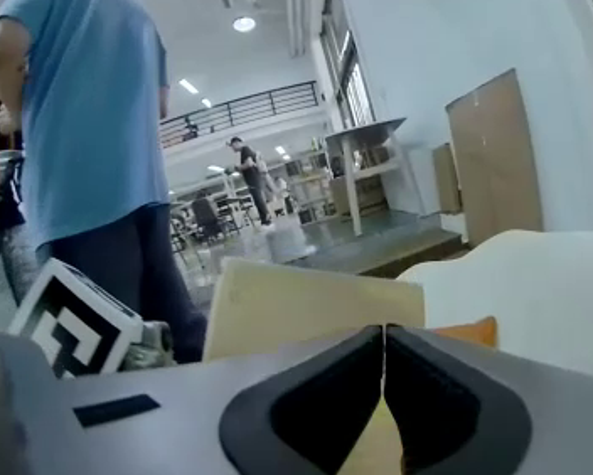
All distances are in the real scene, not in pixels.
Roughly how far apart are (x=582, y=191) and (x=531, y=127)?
36.2cm

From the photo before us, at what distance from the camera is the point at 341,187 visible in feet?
9.360

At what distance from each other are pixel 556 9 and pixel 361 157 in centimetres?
239.6

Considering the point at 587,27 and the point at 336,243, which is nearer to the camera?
the point at 587,27

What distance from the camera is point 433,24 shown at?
3.561ft

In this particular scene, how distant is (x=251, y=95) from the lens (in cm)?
542.0

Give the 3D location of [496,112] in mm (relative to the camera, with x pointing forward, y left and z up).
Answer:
(867, -932, 608)

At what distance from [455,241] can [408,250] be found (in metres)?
0.306

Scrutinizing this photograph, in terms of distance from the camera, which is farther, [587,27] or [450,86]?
[450,86]

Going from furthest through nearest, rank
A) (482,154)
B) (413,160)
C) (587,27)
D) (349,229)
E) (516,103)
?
(349,229)
(413,160)
(482,154)
(516,103)
(587,27)

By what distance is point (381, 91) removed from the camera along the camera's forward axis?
7.540 ft

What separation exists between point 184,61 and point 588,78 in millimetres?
7292

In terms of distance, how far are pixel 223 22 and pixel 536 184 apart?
6948 millimetres

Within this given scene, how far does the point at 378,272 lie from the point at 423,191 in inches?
30.55

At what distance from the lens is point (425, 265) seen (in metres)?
0.653

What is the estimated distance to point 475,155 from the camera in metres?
1.125

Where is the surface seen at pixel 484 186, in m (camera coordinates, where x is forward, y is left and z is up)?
(1.125, -1.027, 0.271)

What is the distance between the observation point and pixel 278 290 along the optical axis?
17.8 cm

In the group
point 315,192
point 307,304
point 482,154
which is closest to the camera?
point 307,304

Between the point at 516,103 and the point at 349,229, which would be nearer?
the point at 516,103

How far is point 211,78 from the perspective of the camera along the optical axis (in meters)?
5.524

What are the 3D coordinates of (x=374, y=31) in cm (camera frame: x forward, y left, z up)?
(196.2, -63.9, 206.0)

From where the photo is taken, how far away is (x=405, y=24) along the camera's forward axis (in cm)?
139.6
